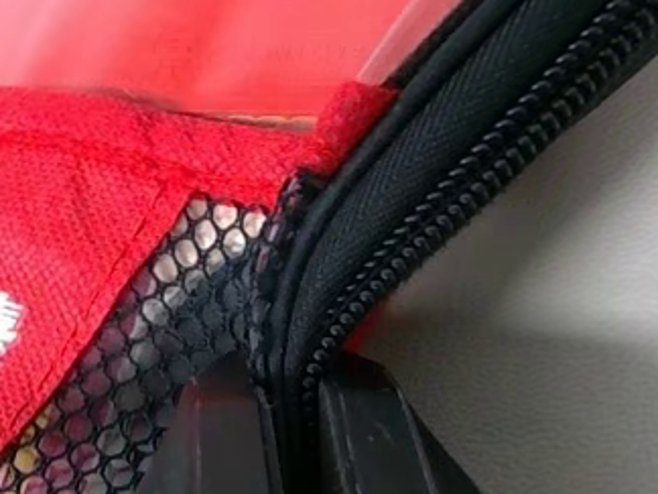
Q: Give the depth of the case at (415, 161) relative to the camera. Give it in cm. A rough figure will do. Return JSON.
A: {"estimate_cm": 8}
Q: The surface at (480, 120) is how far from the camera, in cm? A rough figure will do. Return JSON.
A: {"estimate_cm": 8}
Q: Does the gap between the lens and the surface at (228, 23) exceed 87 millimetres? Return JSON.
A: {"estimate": true}
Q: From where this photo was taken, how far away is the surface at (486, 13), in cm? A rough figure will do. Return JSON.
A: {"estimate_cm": 8}
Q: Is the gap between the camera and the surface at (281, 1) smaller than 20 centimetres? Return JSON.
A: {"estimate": true}
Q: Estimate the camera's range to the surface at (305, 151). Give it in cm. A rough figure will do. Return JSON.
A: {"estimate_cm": 9}
